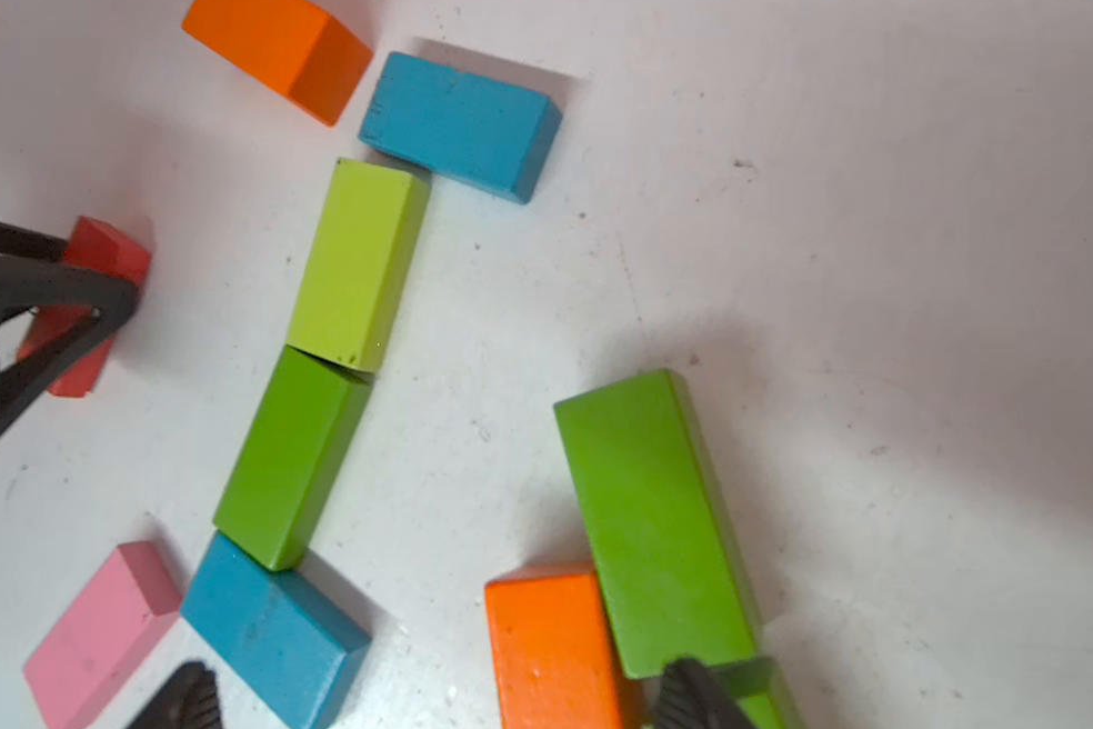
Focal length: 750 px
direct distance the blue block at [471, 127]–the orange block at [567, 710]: 14.8 centimetres
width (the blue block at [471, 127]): 3.0 centimetres
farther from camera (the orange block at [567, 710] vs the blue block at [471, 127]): the blue block
